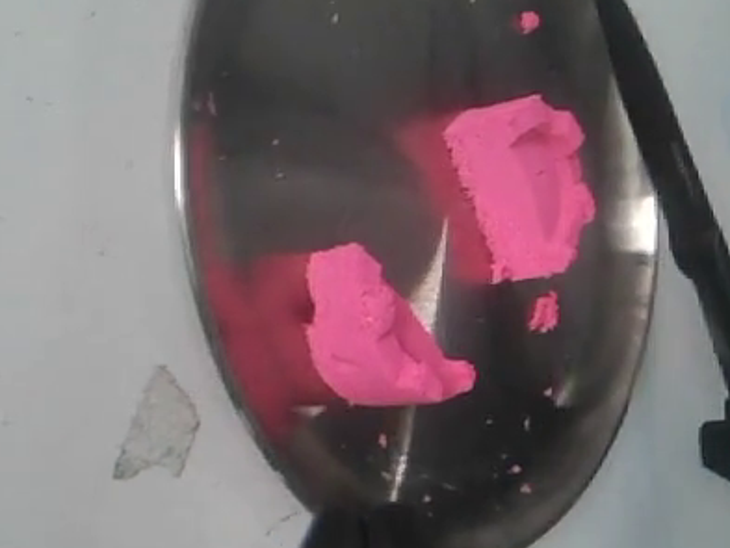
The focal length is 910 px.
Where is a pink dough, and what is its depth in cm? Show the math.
Position in the image: (370, 348)
Edges: (307, 275), (424, 402)
Size in pixels = sqrt((424 - 307)**2 + (402 - 275)**2) = 173 px
Real size ~ 5.4 cm
Distance = focal length * real size / size in pixels = 910 * 5.4 / 173 = 28.4 cm
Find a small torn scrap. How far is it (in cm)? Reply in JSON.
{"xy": [164, 424], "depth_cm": 25.3}
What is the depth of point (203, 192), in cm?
25.9
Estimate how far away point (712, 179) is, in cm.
50.2
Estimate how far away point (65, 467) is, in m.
0.23
